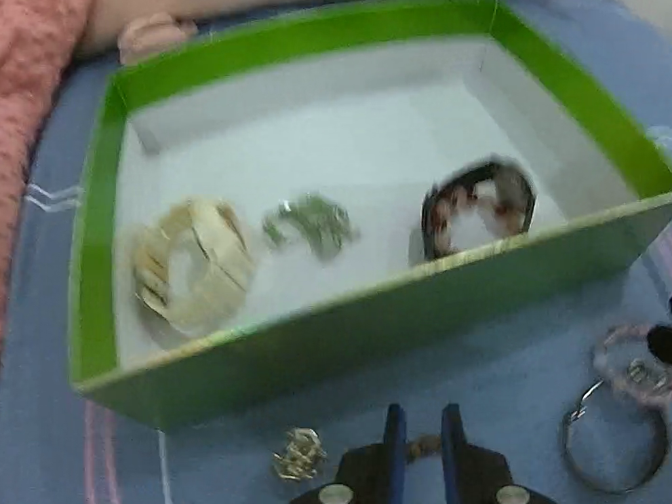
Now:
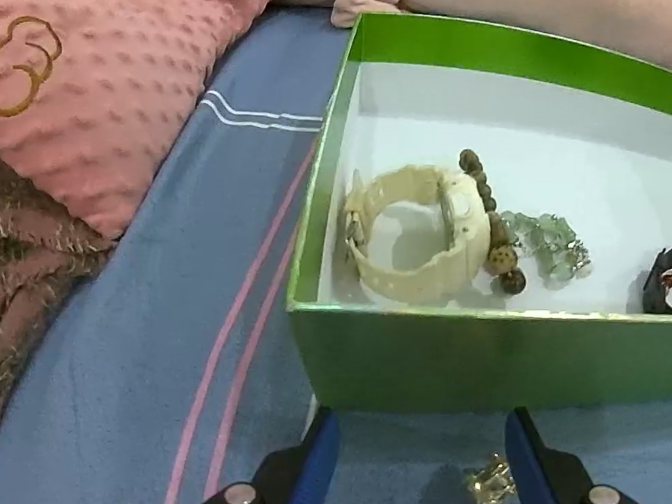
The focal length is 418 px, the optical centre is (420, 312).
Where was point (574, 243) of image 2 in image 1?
[334, 214]
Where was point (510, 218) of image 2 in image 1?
[276, 211]
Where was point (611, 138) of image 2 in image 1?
[386, 84]
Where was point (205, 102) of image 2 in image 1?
[27, 198]
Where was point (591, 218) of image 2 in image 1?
[366, 175]
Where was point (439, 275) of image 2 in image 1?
[211, 297]
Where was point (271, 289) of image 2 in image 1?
hidden
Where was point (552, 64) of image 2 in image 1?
[297, 42]
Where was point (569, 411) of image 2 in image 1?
[362, 371]
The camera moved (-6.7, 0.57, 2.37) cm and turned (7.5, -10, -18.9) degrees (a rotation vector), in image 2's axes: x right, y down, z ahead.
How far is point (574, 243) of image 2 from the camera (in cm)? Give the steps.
Same point in image 1: (334, 214)
Lens distortion: too large to triangulate
Depth by eye ≈ 19.4 cm
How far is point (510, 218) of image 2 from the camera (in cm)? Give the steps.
Same point in image 1: (276, 211)
Lens distortion: too large to triangulate
Depth by eye ≈ 20.6 cm
